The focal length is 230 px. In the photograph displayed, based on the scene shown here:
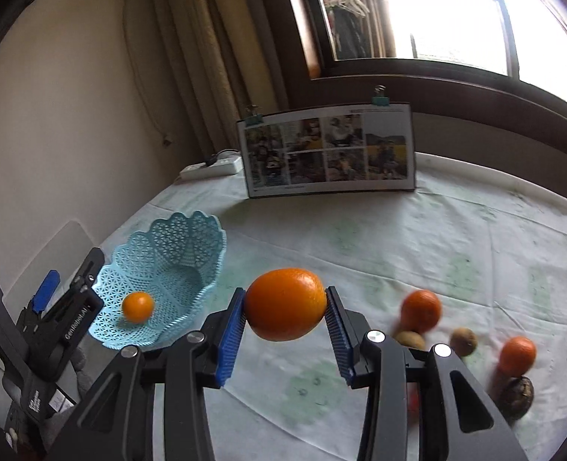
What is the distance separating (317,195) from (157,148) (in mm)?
743

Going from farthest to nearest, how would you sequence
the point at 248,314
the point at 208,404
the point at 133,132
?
the point at 133,132 > the point at 208,404 > the point at 248,314

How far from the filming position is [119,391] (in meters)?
0.043

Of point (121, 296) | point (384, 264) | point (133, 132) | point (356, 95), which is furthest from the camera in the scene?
point (133, 132)

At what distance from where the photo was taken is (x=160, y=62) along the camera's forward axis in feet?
2.123

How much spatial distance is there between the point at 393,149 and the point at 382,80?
424 millimetres

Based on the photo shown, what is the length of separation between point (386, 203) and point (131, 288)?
399 millimetres

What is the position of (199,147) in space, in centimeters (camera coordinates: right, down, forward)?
(-37.1, -36.9, 92.3)

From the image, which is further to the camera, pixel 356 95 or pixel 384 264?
pixel 356 95

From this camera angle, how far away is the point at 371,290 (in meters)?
0.214

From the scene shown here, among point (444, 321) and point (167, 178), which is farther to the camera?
point (167, 178)

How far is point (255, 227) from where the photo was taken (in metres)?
0.343

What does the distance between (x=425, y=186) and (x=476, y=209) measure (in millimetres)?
100

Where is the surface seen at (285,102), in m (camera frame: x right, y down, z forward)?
(0.007, -0.485, 0.777)

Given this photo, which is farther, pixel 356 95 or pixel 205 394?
pixel 356 95

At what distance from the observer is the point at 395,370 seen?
0.184 ft

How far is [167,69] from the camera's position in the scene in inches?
26.96

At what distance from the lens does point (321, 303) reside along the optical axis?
0.104m

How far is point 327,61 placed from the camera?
684 millimetres

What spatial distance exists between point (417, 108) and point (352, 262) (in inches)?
23.36

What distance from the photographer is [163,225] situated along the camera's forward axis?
319mm

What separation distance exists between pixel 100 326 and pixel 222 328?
0.235 m

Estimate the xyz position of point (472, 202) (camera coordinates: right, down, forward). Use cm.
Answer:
(29.7, -4.6, 26.8)
